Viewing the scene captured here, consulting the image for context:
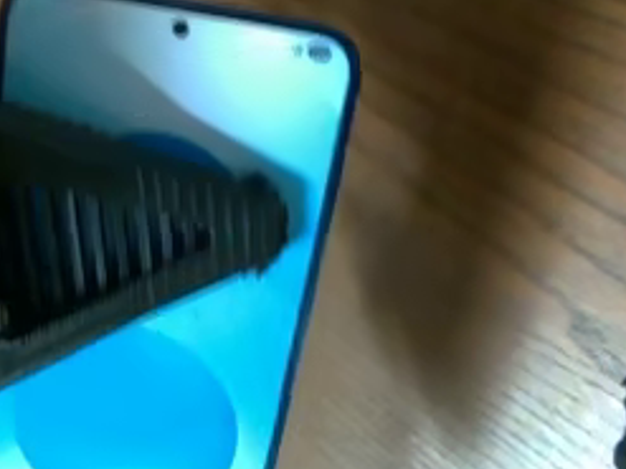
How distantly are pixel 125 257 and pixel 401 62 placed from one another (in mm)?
129

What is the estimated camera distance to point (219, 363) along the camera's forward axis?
0.19 m

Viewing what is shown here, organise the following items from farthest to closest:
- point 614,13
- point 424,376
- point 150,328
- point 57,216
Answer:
point 424,376, point 614,13, point 150,328, point 57,216

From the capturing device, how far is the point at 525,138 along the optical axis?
23.5 cm

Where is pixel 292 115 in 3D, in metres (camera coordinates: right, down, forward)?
(-0.005, -0.025, 0.172)

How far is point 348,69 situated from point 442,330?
11.3 cm

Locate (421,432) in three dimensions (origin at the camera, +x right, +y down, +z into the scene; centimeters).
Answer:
(3.3, 6.2, 26.6)

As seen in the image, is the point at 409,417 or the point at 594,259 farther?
the point at 409,417

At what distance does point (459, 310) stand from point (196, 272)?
0.363 ft

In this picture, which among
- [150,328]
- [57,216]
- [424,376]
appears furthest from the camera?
[424,376]

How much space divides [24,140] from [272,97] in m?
0.05

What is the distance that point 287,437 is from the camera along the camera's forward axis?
30.4 cm

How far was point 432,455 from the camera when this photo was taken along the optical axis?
0.868 ft

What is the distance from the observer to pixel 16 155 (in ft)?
0.50

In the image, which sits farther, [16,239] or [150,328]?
[150,328]

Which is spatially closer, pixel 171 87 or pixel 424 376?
pixel 171 87

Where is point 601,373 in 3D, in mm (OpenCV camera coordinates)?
(76, 37, 228)

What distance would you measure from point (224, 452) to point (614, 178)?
122 millimetres

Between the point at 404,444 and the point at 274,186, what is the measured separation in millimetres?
128

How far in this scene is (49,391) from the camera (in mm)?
192

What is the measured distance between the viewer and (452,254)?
0.25 m

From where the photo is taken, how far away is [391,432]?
274 millimetres

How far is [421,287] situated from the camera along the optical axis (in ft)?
0.86
